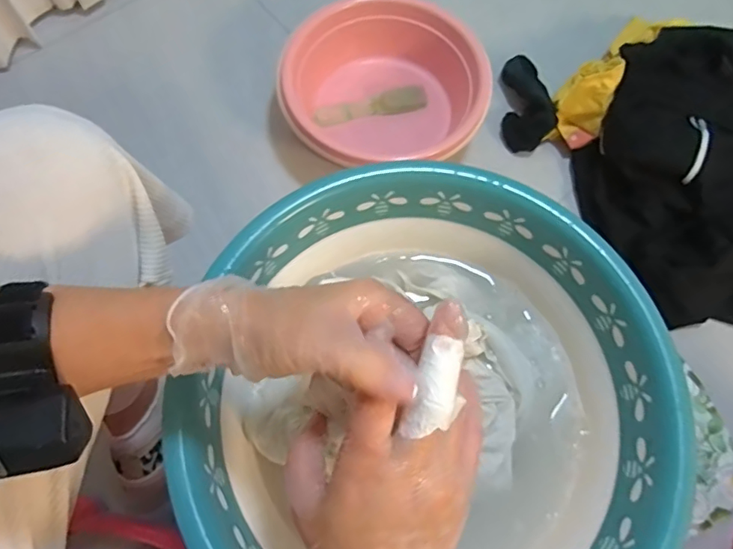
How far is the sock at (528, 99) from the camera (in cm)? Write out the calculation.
Opposite edges: (523, 55), (524, 154)
Actual size parallel to the image plane ≈ 16.8 cm
Apparent size = √((524 - 523)² + (154 - 55)²) = 99 px
Focal length ≈ 550 px
Depth = focal length × actual size / apparent size = 550 × 16.8 / 99 = 93.3 cm
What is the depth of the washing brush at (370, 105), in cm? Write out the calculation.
Opposite edges: (313, 116), (427, 96)
Actual size parallel to the image plane ≈ 19.0 cm
Apparent size = √((427 - 313)² + (116 - 96)²) = 116 px
Depth = focal length × actual size / apparent size = 550 × 19.0 / 116 = 90.1 cm
